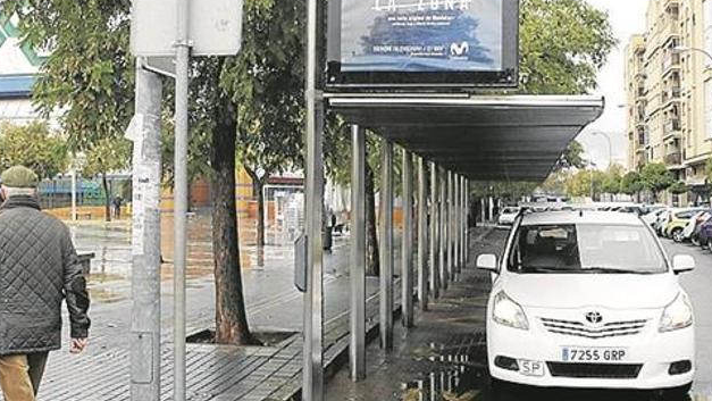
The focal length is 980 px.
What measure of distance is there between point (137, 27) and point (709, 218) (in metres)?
32.6

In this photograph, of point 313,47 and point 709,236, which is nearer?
point 313,47

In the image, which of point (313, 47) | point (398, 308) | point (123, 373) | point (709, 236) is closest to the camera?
point (313, 47)

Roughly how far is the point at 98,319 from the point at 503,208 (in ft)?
186

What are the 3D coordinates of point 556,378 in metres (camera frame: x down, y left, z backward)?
(1.46, -1.65, -8.08)

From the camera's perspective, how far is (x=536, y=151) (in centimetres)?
1418

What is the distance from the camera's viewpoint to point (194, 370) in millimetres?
9123

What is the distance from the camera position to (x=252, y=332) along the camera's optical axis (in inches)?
472

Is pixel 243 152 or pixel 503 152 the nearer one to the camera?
pixel 243 152

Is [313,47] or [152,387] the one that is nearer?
[152,387]

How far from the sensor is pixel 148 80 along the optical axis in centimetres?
651

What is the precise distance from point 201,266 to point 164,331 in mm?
12580

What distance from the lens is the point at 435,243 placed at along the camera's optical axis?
57.2ft

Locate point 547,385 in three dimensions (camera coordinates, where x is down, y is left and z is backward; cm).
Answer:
(153, -158, -811)

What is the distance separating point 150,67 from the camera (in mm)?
6030

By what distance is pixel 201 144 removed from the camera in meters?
9.99

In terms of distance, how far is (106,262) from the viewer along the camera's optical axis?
25.0m

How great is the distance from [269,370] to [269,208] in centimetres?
5362

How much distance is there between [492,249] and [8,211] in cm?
2875

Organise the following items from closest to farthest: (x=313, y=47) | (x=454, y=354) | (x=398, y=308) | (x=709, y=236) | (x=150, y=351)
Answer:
(x=150, y=351)
(x=313, y=47)
(x=454, y=354)
(x=398, y=308)
(x=709, y=236)

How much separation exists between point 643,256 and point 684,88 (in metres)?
74.6

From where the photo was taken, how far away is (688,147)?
7631 centimetres

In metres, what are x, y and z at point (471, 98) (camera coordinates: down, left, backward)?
(-0.83, -0.94, -7.94)
